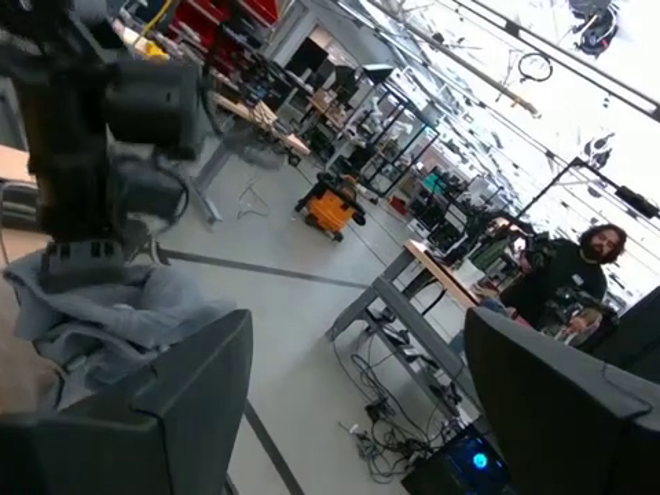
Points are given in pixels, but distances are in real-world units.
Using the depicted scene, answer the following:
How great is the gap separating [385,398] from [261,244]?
141.8 centimetres

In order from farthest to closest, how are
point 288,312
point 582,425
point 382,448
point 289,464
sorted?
1. point 288,312
2. point 382,448
3. point 289,464
4. point 582,425

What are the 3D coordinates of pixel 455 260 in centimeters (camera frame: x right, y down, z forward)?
(78.1, 8.1, 276.6)

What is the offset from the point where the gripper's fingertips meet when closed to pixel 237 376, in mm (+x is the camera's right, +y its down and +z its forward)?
(-25, 7, -21)

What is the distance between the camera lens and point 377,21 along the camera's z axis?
15.564 ft

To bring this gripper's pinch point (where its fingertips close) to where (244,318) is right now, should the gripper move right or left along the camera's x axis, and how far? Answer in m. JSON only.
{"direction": "left", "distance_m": 0.025}

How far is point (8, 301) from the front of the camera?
36.9cm

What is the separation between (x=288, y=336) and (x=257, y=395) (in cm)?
61.7

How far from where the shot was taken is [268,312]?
2.64 m

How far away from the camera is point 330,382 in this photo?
99.05 inches

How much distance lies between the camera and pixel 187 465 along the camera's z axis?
6.6cm

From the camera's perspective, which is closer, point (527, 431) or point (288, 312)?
point (527, 431)

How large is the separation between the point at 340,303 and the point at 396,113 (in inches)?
92.83

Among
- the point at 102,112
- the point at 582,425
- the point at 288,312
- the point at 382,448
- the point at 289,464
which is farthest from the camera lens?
the point at 288,312

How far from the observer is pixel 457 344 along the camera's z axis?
8.881 ft

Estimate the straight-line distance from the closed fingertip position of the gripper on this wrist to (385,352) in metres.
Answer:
3.19

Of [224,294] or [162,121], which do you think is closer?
[162,121]

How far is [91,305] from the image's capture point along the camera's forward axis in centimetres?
29.8

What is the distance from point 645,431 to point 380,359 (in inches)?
124.97

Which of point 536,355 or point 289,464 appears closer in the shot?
point 536,355

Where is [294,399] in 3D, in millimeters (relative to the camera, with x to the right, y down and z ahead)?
(-177, 755, 2167)

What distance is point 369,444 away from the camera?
2.29m

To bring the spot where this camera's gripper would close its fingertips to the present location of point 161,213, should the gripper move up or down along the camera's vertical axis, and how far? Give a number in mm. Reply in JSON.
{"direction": "up", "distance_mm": 48}

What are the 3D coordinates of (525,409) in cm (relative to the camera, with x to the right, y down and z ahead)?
(3.5, 2.9, 7.9)

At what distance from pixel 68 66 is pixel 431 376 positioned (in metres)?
2.82

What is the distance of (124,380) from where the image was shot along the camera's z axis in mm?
67

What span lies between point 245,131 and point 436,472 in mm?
2285
